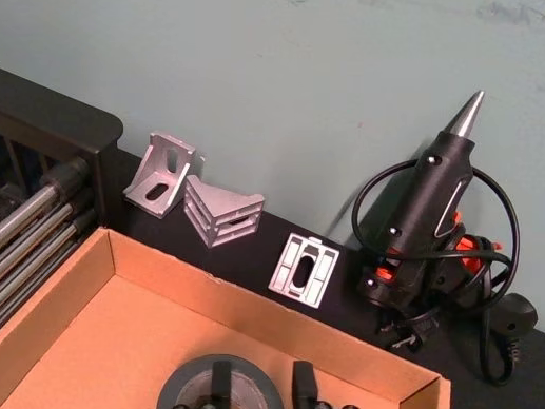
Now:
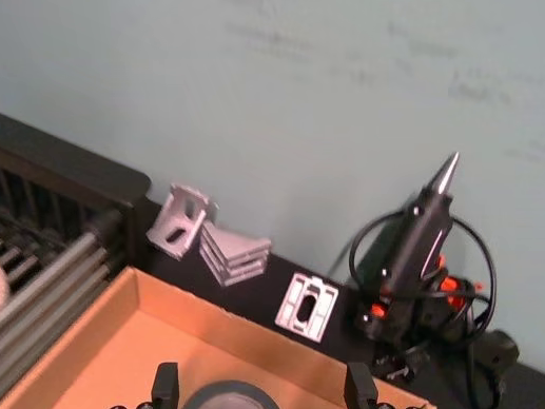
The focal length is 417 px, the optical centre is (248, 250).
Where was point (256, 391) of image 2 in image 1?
[247, 365]
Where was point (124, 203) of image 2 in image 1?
[89, 150]
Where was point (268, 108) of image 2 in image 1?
[260, 39]
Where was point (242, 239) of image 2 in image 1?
[232, 196]
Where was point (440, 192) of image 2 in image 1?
[459, 138]
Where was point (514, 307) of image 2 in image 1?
[531, 269]
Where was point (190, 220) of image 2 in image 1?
[172, 175]
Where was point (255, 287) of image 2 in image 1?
[246, 248]
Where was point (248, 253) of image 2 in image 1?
[238, 211]
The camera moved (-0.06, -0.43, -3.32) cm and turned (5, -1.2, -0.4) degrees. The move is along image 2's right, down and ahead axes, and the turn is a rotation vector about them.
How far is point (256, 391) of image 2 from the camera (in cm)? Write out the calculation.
Same point in image 1: (247, 365)
Lens distortion: small
With the camera's turn undone = (247, 365) rotated by (-5, 1.2, 0.4) degrees = (255, 405)
Shift in y = 405 - 391 = 14 px
Pixels from centre = 405 - 250 = 155 px
Depth = (focal length × move down - pixels from centre × move ahead) / shift = (417 × (-0.43) - 155 × (-3.32)) / 14 = (-179.31 - (-514.6)) / 14 = 335.29 / 14 = 23.9 cm
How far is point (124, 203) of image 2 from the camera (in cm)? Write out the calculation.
Same point in image 1: (89, 150)
Lens distortion: small
With the camera's turn undone = (89, 150) rotated by (-5, 1.2, 0.4) degrees = (102, 187)
Shift in x = 102 - 124 = -22 px
Pixels from centre = 102 - 248 = -146 px
Depth = (focal length × move right - pixels from centre × move ahead) / shift = (417 × (-0.06) - (-146) × (-3.32)) / (-22) = (-25.02 - 484.72) / (-22) = -509.74 / (-22) = 23.2 cm
